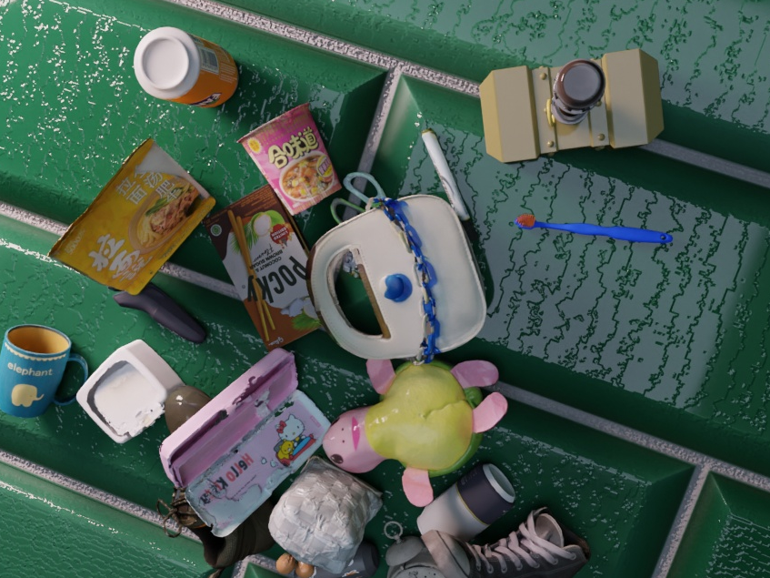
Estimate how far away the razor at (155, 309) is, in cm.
107.7
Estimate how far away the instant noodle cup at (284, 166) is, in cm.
100.1
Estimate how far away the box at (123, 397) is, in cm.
108.0
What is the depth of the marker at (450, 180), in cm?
100.4
